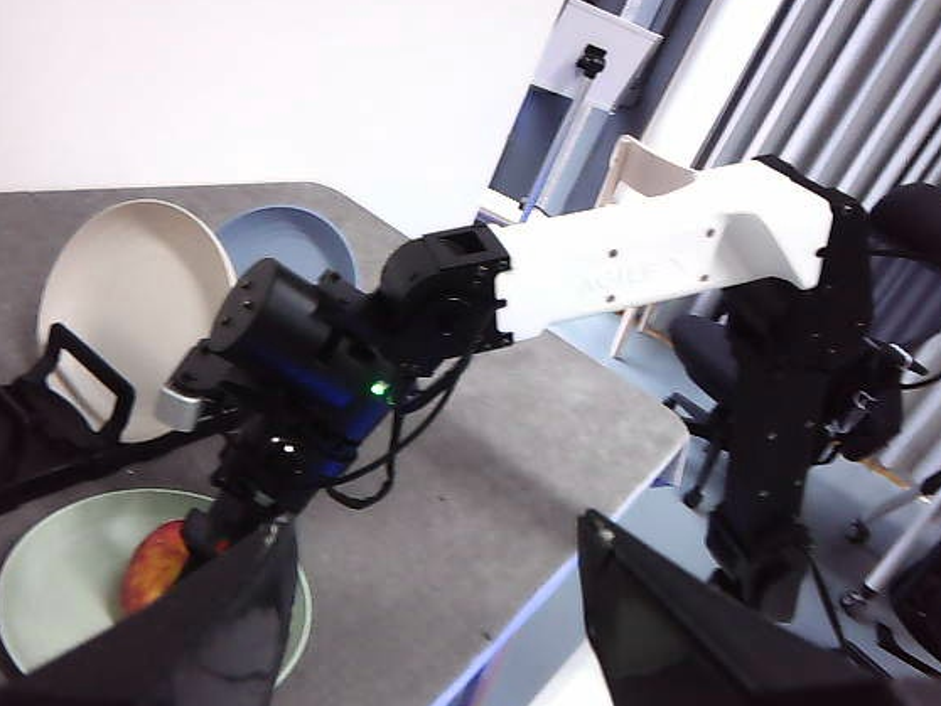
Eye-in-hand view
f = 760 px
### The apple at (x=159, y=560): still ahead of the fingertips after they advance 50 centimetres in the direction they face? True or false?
False

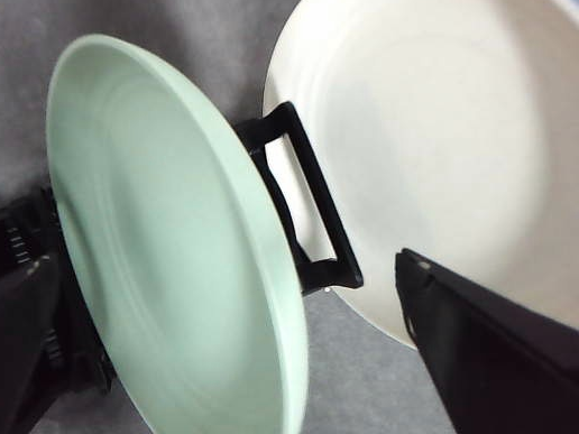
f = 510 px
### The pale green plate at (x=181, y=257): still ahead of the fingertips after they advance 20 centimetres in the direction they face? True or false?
False

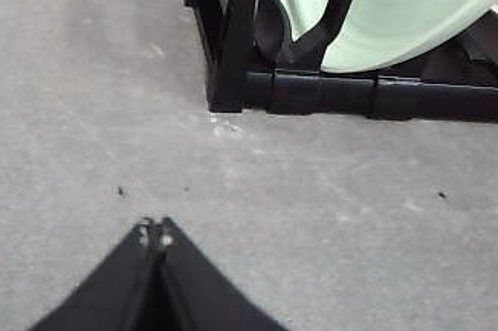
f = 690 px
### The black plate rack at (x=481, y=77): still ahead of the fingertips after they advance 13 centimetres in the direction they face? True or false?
True

